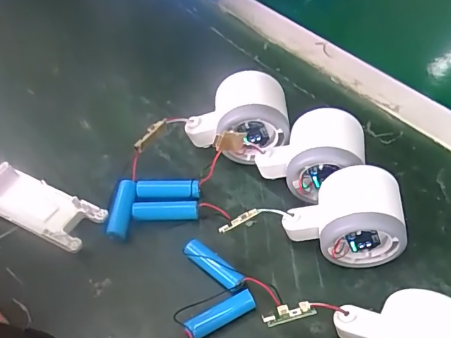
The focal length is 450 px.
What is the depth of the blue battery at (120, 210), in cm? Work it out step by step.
Endpoints: (127, 179), (115, 238)
Real size ≈ 4.7 cm
Apparent size = sqrt((127 - 115)^2 + (238 - 179)^2) = 60 px
Distance = focal length * real size / apparent size = 450 * 4.7 / 60 = 35.2 cm
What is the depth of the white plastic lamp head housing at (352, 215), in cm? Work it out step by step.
Endpoints: (281, 219), (405, 219)
Real size ≈ 8.9 cm
Apparent size = 405 - 281 = 124 px
Distance = focal length * real size / apparent size = 450 * 8.9 / 124 = 32.3 cm
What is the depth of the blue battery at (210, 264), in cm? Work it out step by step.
Endpoints: (187, 243), (239, 286)
Real size ≈ 4.9 cm
Apparent size = sqrt((239 - 187)^2 + (286 - 243)^2) = 67 px
Distance = focal length * real size / apparent size = 450 * 4.9 / 67 = 32.9 cm
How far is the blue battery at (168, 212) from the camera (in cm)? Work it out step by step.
Endpoints: (131, 212), (198, 211)
Real size ≈ 5.2 cm
Apparent size = sqrt((198 - 131)^2 + (212 - 211)^2) = 67 px
Distance = focal length * real size / apparent size = 450 * 5.2 / 67 = 34.9 cm
